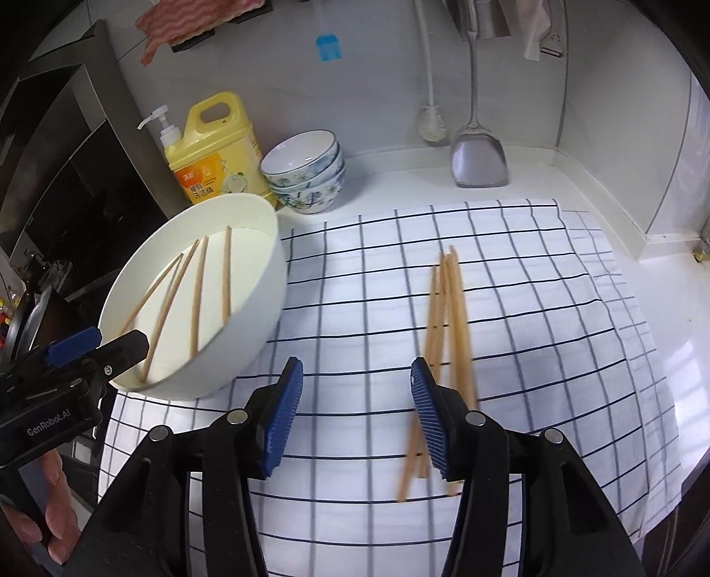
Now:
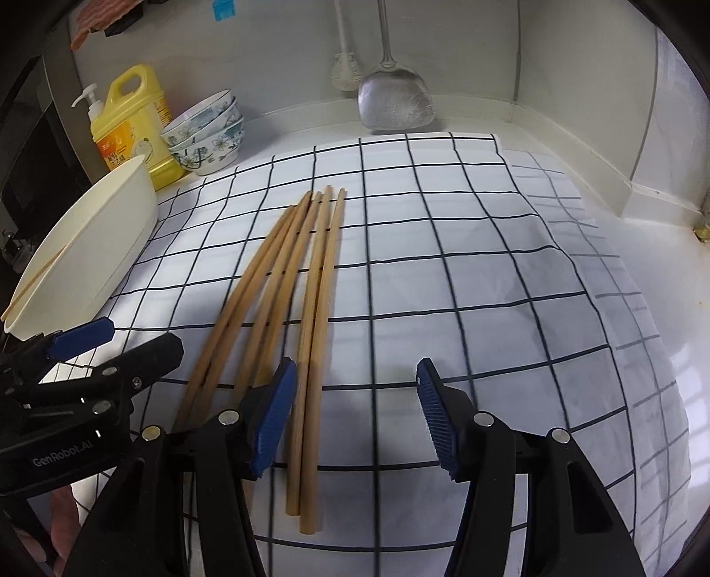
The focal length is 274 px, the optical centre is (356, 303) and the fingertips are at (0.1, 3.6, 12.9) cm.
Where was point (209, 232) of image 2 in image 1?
[364, 284]
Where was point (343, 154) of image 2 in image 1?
[457, 217]
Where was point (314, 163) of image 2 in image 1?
[435, 223]
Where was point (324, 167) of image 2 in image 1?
[445, 229]
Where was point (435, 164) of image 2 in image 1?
[523, 231]
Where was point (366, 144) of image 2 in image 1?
[472, 210]
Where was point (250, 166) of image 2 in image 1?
[374, 218]
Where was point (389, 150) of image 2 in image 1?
[489, 216]
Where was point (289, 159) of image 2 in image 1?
[412, 216]
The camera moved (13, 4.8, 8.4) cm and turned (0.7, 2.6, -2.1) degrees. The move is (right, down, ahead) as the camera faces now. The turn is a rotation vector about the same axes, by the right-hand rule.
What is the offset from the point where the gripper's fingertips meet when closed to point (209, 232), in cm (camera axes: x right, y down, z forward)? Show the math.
In image 1: (364, 284)
Lens distortion: too large to triangulate
Estimated depth ≈ 21.7 cm
Right of the camera ≈ -13.4 cm
Down from the camera ≈ -6.4 cm
Offset = (right, down, depth) − fingertips = (-13.4, -6.4, 21.7) − (0.1, 3.6, 12.9) = (-13.5, -10.0, 8.8) cm
Between the fingers? no
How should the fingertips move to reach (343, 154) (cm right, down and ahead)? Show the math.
In image 1: (457, 217)
Lens distortion: too large to triangulate
Estimated depth ≈ 24.4 cm
Right of the camera ≈ -1.3 cm
Down from the camera ≈ -14.9 cm
Offset = (right, down, depth) − fingertips = (-1.3, -14.9, 24.4) − (0.1, 3.6, 12.9) = (-1.4, -18.5, 11.5) cm
Between the fingers? no
